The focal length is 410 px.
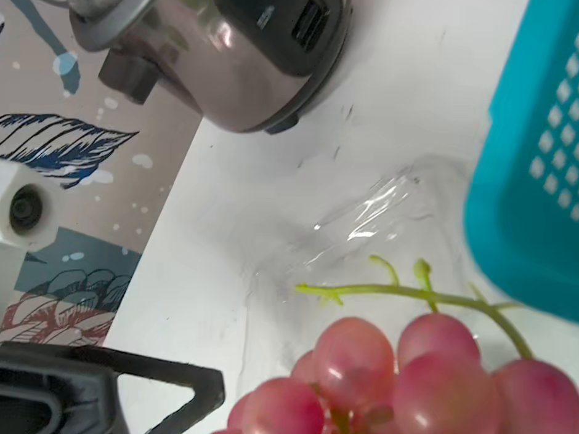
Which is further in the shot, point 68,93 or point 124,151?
point 124,151

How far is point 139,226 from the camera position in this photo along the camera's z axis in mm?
593

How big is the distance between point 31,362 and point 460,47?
32.1 centimetres

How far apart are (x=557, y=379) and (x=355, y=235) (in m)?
0.24

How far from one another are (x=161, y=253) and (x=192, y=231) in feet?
0.18

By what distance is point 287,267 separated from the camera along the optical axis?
0.35 metres

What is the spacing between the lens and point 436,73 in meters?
0.32

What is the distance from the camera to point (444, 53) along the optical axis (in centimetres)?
32.1

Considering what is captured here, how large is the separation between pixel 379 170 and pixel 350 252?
64mm

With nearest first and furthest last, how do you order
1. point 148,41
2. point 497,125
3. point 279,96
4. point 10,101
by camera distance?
point 497,125 < point 148,41 < point 279,96 < point 10,101

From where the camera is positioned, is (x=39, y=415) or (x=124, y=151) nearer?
(x=39, y=415)

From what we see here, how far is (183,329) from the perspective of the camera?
41.8 centimetres

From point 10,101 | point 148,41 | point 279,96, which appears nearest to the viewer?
point 148,41

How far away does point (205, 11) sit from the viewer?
299 millimetres

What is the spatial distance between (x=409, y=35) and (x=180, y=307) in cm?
32.4

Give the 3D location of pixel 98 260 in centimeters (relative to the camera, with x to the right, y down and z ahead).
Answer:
(-25.4, 5.6, 56.9)

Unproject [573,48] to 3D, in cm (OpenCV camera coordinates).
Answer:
(11.4, -6.2, 16.5)

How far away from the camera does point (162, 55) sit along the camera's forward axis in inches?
12.82

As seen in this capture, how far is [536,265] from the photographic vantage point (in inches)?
5.26

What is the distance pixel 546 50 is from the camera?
159 millimetres

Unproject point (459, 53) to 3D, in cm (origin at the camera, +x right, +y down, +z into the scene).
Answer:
(12.8, -11.2, 31.3)

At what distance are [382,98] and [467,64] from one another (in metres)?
0.07

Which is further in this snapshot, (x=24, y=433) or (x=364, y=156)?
(x=364, y=156)
